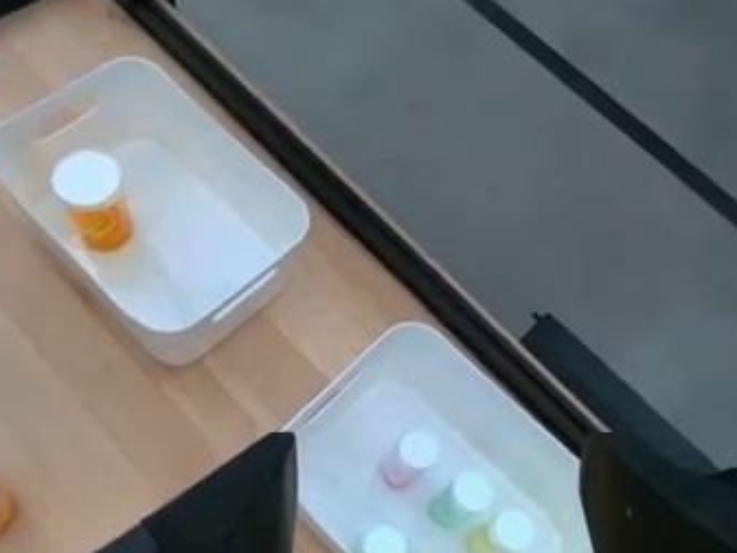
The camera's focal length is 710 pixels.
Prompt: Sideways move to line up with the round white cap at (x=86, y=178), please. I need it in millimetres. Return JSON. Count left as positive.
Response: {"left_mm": 197}

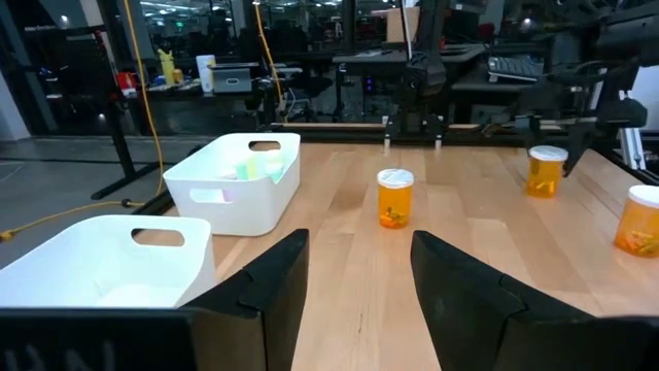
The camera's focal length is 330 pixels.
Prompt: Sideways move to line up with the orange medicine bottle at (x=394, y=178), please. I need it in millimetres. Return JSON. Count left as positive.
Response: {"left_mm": -67}

